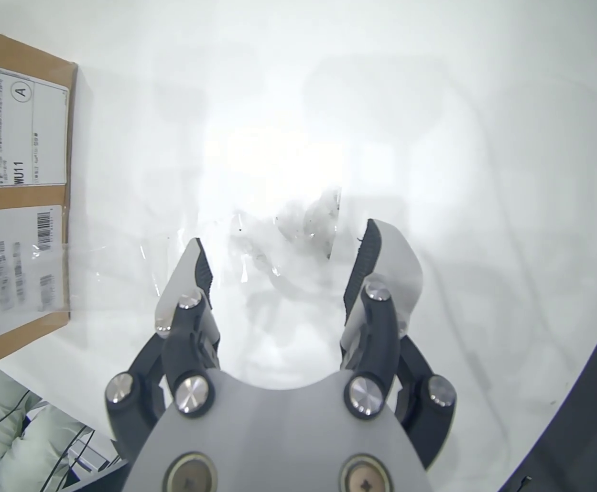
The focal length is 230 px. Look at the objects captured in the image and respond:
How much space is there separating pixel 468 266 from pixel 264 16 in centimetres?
18.4

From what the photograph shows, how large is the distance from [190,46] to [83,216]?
0.158 metres

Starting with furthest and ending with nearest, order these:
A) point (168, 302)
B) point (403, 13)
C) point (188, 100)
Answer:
point (188, 100)
point (403, 13)
point (168, 302)

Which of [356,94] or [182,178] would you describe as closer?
[356,94]

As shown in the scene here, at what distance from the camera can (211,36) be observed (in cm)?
12.8

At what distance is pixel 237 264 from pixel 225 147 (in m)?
0.077

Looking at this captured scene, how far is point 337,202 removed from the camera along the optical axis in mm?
134

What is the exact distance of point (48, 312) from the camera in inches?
7.20

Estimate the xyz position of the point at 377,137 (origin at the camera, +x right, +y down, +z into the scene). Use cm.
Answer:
(4.2, -5.9, 12.2)

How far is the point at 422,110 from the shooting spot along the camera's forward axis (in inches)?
4.55

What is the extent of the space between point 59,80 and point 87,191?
8.6 cm

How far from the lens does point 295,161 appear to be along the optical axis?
0.439 feet

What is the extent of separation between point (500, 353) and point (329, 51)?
0.660 feet

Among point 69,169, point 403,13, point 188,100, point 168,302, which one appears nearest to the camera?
point 168,302

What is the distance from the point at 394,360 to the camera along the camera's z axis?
66 millimetres

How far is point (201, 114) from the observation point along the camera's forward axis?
13.9cm

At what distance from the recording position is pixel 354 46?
11.5 cm

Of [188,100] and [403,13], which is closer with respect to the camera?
[403,13]

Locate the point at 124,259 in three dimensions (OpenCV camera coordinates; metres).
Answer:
(-0.142, 0.012, 0.175)

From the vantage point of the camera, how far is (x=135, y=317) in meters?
0.186

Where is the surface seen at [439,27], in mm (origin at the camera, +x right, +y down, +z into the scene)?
(72, -111, 106)

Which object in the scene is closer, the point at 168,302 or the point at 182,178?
the point at 168,302

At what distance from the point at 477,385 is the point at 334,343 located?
0.308 feet
